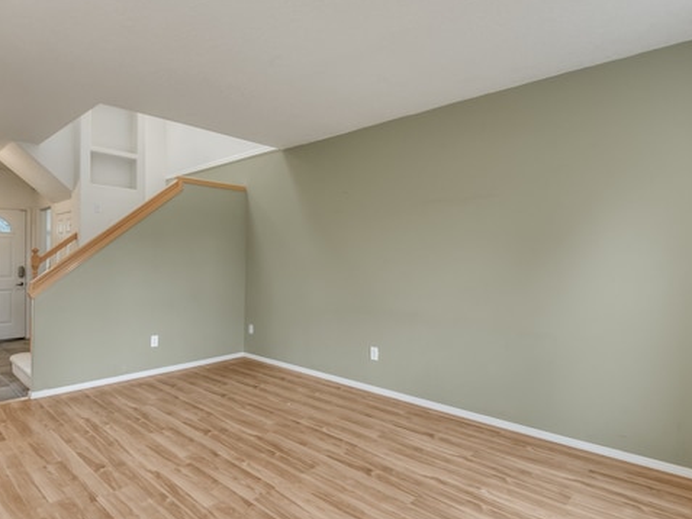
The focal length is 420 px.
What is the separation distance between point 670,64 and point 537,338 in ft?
6.12

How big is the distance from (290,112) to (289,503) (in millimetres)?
2888

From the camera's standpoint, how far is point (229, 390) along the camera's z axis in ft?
12.6

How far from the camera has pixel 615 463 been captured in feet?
9.22

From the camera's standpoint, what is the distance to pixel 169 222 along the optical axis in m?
4.40

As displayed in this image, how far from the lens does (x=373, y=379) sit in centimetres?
401

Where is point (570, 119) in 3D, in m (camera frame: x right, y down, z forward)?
(1.50, -0.95, 3.00)

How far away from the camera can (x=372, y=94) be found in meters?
3.25

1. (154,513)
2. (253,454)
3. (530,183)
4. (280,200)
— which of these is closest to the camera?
(154,513)

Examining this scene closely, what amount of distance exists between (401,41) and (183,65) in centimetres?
139

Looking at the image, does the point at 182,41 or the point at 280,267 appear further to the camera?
the point at 280,267

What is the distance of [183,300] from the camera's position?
179 inches

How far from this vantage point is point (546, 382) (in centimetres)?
310

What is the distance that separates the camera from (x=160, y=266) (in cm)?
434

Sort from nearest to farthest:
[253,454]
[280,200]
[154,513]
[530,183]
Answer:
[154,513] → [253,454] → [530,183] → [280,200]

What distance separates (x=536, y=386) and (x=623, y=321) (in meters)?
0.72

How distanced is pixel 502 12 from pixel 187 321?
402cm

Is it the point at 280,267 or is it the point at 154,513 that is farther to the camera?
the point at 280,267

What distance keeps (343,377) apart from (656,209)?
9.32ft

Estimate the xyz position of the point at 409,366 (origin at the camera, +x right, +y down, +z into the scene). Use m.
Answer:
(0.54, 0.94, 3.77)

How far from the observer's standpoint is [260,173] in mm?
5000

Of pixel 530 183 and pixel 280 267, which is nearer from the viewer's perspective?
pixel 530 183

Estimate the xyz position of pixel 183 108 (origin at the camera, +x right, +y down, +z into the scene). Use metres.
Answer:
(-1.35, -1.25, 3.29)
